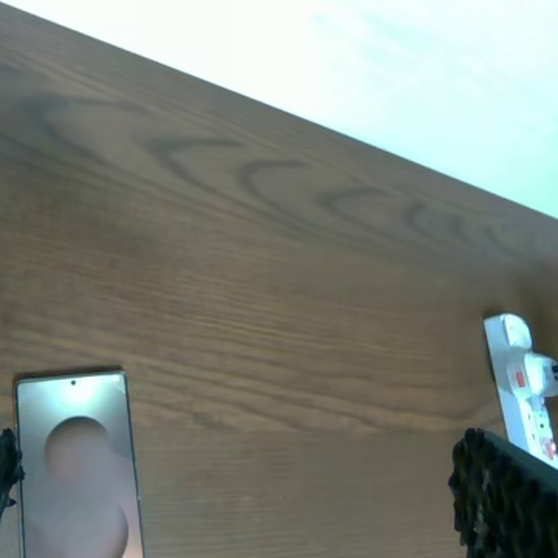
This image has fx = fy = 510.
What is the forward (approach-axis) distance from the jaw tips to the phone? 0.168 meters.
vertical distance from gripper axis to the phone (tool frame)? Down 0.201 meters.
distance left right from fingers to the phone? Left 0.104 meters.
